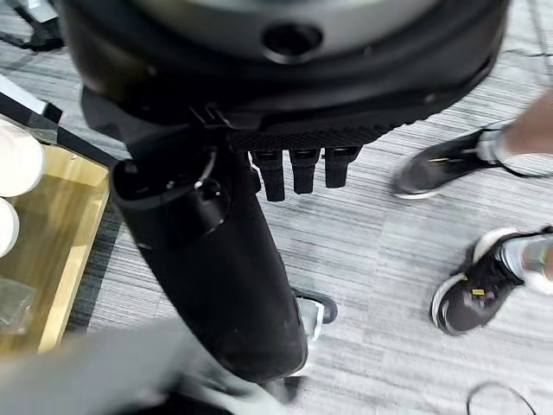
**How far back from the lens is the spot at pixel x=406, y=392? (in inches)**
21.4

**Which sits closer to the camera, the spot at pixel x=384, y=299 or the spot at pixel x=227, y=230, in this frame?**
spot at pixel x=227, y=230

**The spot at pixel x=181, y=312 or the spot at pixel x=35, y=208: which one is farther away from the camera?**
spot at pixel x=35, y=208

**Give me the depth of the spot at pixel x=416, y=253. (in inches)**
23.1

